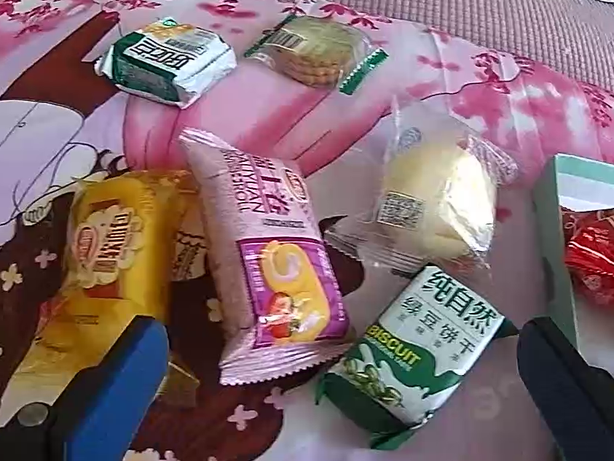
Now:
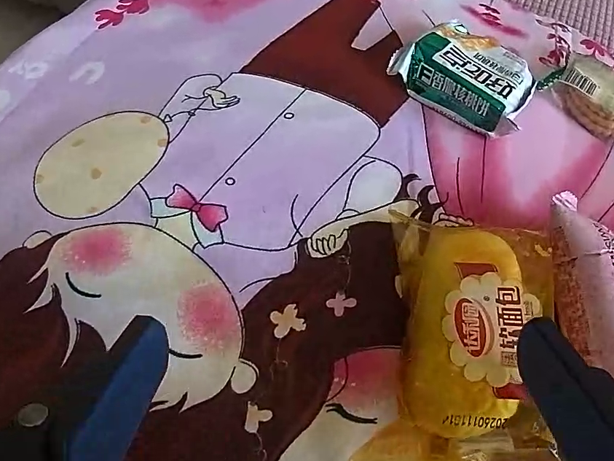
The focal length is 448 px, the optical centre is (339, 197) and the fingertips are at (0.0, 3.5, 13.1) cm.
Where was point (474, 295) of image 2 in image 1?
[94, 223]
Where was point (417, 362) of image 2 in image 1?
[64, 286]
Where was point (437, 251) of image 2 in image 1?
[83, 198]
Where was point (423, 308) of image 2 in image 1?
[70, 243]
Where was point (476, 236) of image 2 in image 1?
[115, 181]
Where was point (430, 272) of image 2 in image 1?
[78, 215]
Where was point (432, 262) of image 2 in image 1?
[80, 208]
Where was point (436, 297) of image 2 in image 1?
[74, 232]
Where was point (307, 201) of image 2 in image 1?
[24, 184]
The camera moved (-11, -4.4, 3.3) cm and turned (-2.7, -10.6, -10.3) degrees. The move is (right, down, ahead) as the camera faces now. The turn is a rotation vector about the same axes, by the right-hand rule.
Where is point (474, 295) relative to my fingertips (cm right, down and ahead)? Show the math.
Match in image 1: (94, 223)
Lens distortion: too large to triangulate
Depth by eye ≈ 14.0 cm
Right of the camera ≈ 4.4 cm
Down from the camera ≈ 3.2 cm
Offset = (right, down, depth) − fingertips = (4.4, 3.2, 14.0) − (0.0, 3.5, 13.1) = (4.4, -0.3, 0.9) cm
If I closed now, would that point be between the fingertips? maybe
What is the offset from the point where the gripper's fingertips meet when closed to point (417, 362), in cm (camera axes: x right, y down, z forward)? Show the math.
Match in image 1: (64, 286)
Lens distortion: too large to triangulate
Depth by eye ≈ 13.7 cm
Right of the camera ≈ 2.5 cm
Down from the camera ≈ 5.4 cm
Offset = (right, down, depth) − fingertips = (2.5, 5.4, 13.7) − (0.0, 3.5, 13.1) = (2.5, 1.9, 0.6) cm
If I closed now, would that point be between the fingertips? no
